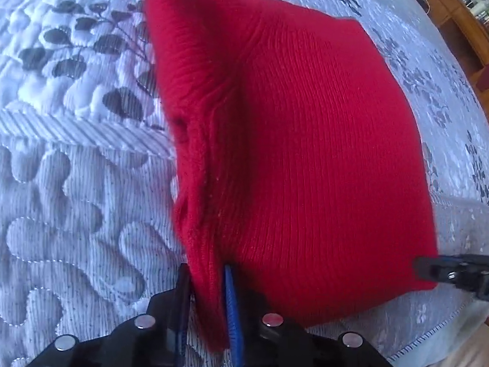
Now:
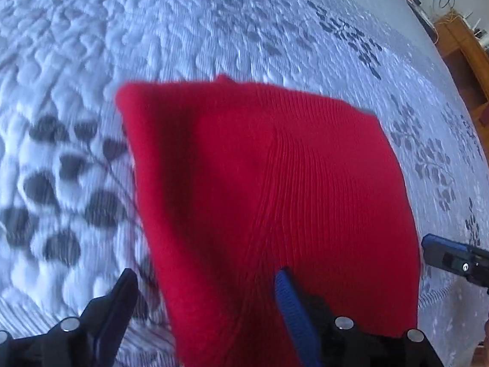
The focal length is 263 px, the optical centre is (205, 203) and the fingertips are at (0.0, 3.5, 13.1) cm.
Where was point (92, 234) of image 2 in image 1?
[98, 57]
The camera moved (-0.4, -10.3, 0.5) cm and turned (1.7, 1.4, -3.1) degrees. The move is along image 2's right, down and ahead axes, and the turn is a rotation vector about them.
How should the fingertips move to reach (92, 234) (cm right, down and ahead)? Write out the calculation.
Same point in image 1: (98, 57)
Lens distortion: too large to triangulate
Depth by eye ≈ 12.8 cm
Right of the camera ≈ -5.9 cm
Down from the camera ≈ 1.6 cm
From the fingertips = (right, down, depth) - fingertips = (-5.9, 1.6, 12.8) - (0.0, 3.5, 13.1) = (-5.9, -1.9, -0.3) cm
Between the fingers? no
